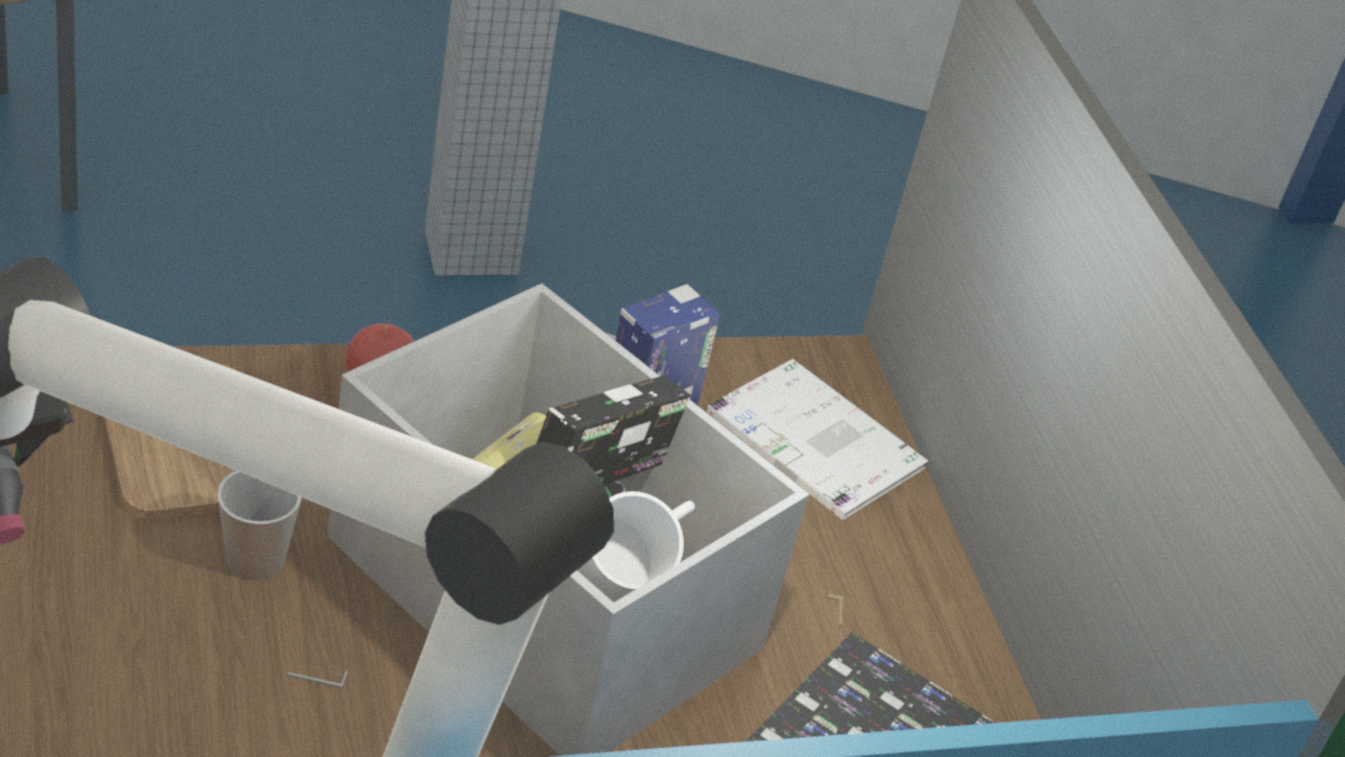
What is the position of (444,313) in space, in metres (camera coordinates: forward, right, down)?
(3.521, -0.392, -0.112)

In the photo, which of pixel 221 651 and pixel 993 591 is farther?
pixel 993 591

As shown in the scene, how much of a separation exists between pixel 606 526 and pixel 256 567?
2.421ft

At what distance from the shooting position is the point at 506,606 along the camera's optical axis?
1.343 meters

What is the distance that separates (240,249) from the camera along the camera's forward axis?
11.678 feet

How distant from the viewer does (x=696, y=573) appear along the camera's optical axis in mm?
1862

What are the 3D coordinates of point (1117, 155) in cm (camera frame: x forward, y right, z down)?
(190.1, 41.4, -20.7)

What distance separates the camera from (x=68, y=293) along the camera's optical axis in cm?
160.1

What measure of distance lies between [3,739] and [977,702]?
0.942m

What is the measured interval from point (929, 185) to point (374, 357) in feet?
2.137

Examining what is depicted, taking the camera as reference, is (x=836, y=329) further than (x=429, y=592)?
Yes

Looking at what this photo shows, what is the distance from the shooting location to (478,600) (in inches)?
53.51

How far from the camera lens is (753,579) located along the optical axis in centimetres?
196.3

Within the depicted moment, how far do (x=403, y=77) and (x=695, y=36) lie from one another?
652mm

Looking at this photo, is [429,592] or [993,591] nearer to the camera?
[429,592]

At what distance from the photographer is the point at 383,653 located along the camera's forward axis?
6.537 ft

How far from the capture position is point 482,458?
6.386 ft
